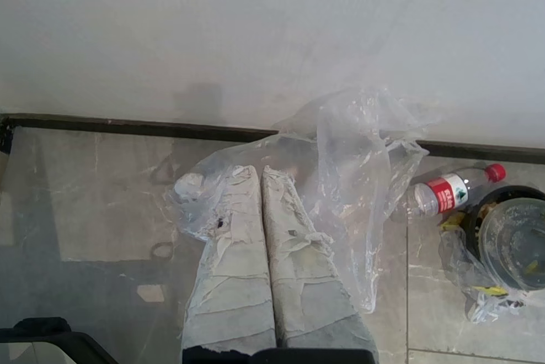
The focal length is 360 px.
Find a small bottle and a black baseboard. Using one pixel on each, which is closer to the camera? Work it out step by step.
Small bottle: pixel (436, 196), depth ≈ 62.3 cm
Black baseboard: pixel (9, 120), depth ≈ 72.1 cm
Depths: 62.3 < 72.1
Answer: small bottle
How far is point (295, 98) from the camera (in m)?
0.554
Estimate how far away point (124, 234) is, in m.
0.688
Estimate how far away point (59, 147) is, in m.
0.736
